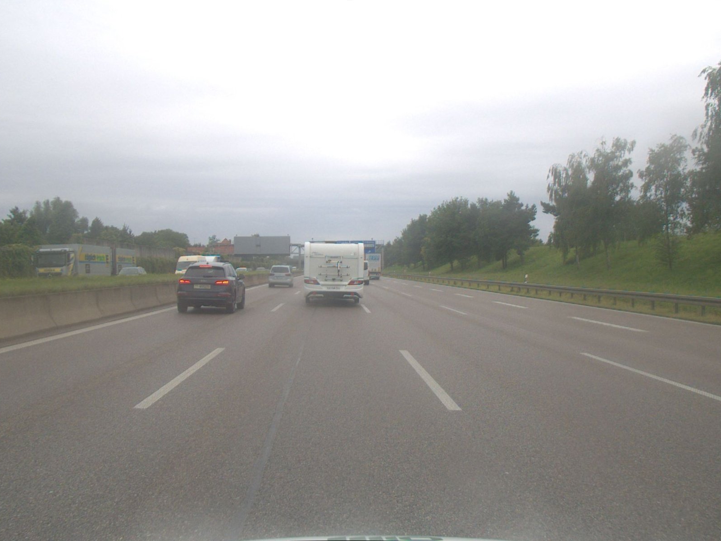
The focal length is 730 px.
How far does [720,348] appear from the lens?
51.2 feet

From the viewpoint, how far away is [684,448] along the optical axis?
657cm

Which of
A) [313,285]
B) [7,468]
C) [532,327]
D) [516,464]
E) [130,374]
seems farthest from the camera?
[313,285]

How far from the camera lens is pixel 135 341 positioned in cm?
1484

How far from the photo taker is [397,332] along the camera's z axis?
58.6 ft

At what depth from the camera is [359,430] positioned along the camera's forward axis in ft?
23.2

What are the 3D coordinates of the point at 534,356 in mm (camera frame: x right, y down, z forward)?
(3197, 1507, 13430)

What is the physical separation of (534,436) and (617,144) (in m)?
63.0

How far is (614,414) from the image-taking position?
8084 millimetres

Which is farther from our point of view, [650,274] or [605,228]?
[605,228]

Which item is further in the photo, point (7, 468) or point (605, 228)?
point (605, 228)

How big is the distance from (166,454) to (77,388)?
12.0ft

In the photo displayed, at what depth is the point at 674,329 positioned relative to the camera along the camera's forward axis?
2017 cm

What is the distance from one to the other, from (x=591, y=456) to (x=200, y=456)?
3281 millimetres

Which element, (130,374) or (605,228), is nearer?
(130,374)

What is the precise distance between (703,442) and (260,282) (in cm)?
6061

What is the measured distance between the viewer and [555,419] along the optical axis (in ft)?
25.1

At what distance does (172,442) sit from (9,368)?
5609 mm

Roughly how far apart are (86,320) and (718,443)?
15.9 meters

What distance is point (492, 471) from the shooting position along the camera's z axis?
18.6 feet

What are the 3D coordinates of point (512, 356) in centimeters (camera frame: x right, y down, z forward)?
(280, 151, 1349)

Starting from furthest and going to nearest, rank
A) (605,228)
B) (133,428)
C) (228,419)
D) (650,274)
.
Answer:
(605,228)
(650,274)
(228,419)
(133,428)

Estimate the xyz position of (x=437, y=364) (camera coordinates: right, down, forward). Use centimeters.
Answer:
(130, 149, 1223)
